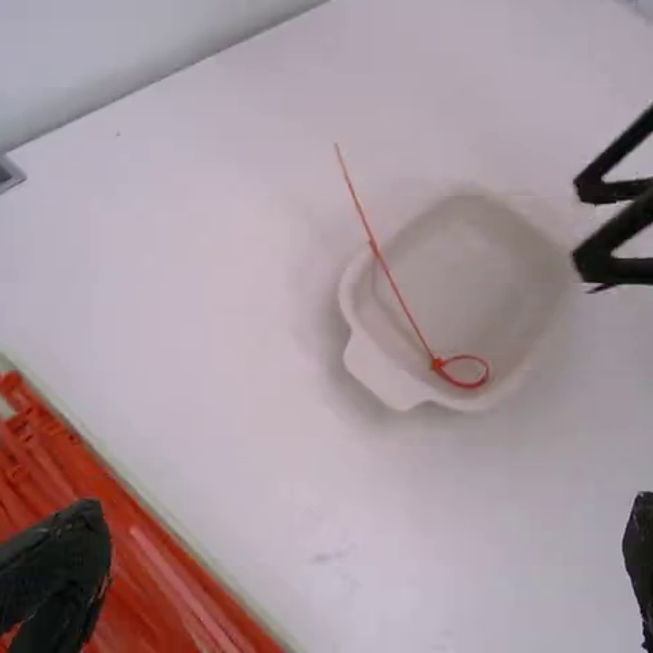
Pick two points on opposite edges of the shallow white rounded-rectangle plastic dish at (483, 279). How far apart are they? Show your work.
Real size ~ 14.7 cm
Edge pixels: (379, 242), (524, 370)
Size in pixels = sqrt((524 - 379)**2 + (370 - 242)**2) = 193 px
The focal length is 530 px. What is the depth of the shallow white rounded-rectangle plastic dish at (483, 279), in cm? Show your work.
Distance = focal length * real size / size in pixels = 530 * 14.7 / 193 = 40.4 cm
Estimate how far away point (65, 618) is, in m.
0.08
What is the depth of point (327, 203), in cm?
44.8
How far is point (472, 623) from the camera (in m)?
0.32
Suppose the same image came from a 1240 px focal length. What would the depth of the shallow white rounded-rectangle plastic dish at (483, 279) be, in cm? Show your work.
Distance = focal length * real size / size in pixels = 1240 * 14.7 / 193 = 94.4 cm
